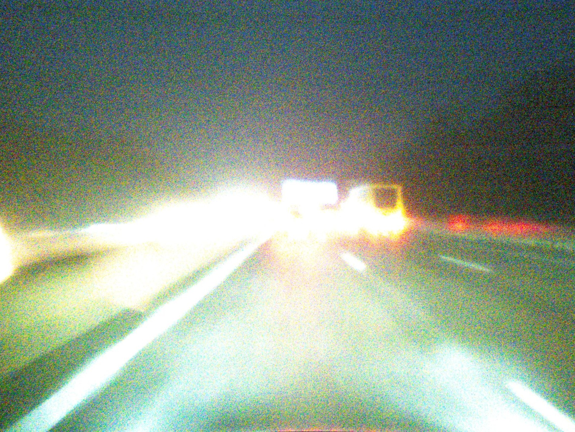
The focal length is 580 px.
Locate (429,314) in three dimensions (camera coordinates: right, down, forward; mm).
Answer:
(2170, 1440, 8808)

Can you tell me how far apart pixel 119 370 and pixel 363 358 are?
8.31 ft

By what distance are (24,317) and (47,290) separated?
2.25 feet

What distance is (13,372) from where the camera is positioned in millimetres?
5565

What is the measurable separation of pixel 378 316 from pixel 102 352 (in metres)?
4.06

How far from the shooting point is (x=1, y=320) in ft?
18.9

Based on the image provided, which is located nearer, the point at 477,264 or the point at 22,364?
the point at 22,364

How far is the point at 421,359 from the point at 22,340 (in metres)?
4.16

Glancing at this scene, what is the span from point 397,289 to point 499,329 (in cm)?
393

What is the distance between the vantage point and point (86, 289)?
26.6ft

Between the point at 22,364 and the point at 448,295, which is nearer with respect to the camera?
the point at 22,364

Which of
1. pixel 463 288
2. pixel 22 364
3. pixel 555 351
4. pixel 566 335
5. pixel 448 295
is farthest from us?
pixel 463 288

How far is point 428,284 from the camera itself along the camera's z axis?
12752 millimetres

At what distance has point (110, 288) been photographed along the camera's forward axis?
30.0 feet

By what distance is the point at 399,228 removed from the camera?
47.6m

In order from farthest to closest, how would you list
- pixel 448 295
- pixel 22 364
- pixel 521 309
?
pixel 448 295 > pixel 521 309 > pixel 22 364

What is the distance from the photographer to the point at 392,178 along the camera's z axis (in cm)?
4750

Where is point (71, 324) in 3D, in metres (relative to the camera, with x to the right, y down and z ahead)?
(-2.62, 1.25, 7.15)

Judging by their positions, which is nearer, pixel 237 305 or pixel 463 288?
pixel 237 305

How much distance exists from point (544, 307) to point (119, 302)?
22.7ft

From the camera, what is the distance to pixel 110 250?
9.58 metres

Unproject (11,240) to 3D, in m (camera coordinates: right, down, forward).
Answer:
(-15.11, 1.29, 32.45)

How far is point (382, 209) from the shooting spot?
47.5 metres
